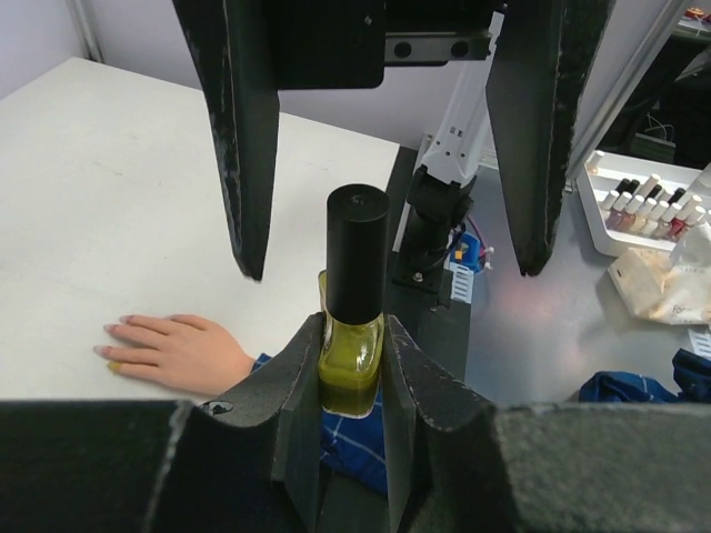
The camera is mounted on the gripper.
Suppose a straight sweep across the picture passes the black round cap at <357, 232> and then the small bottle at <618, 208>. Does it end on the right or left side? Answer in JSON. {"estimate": "right"}
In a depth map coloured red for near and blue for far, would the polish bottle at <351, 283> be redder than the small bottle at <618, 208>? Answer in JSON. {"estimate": "yes"}
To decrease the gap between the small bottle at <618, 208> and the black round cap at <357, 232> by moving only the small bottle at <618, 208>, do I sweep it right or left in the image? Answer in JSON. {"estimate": "left"}
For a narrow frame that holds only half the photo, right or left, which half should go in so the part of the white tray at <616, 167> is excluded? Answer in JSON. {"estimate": "left"}
